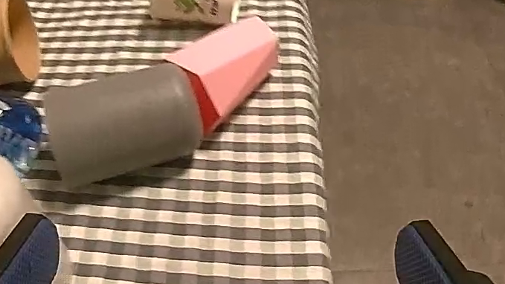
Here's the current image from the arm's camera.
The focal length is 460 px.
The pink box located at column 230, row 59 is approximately 5.8cm in width.
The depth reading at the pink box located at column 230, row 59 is 34.1cm.
